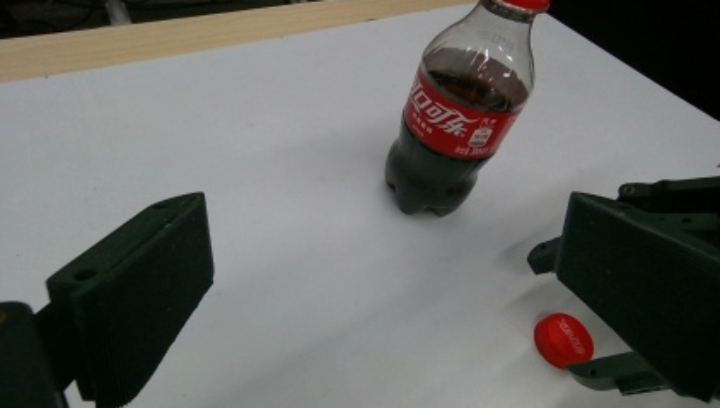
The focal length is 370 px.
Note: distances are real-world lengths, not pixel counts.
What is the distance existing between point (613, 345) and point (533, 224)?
0.297ft

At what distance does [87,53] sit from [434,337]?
0.371 m

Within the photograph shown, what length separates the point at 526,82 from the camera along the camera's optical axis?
18.9 centimetres

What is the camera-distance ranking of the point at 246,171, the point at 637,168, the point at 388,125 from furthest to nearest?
the point at 637,168
the point at 388,125
the point at 246,171

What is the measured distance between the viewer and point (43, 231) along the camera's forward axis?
0.666 ft

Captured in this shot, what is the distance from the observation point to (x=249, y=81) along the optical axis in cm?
31.5

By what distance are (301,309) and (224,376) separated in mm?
49

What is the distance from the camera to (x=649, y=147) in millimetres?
364

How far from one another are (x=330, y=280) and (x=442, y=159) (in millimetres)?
97

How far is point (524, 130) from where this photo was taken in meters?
0.342

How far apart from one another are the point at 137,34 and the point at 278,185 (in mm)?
245

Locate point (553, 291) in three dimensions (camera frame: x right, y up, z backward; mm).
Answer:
(127, -57, -241)

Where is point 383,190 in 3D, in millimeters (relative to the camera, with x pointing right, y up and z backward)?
(17, 10, -267)

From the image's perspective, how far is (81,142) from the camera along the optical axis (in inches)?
9.63

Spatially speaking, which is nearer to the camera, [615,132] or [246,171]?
[246,171]

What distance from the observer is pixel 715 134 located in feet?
1.315

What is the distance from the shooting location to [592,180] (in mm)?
318

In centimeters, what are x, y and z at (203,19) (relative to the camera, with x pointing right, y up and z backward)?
(-16.9, 20.0, -39.6)

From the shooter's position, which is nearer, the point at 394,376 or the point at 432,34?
the point at 394,376

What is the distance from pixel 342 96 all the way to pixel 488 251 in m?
0.179

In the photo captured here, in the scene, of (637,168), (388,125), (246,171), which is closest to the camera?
(246,171)

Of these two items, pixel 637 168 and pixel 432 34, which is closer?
pixel 637 168

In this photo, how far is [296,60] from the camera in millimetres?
345
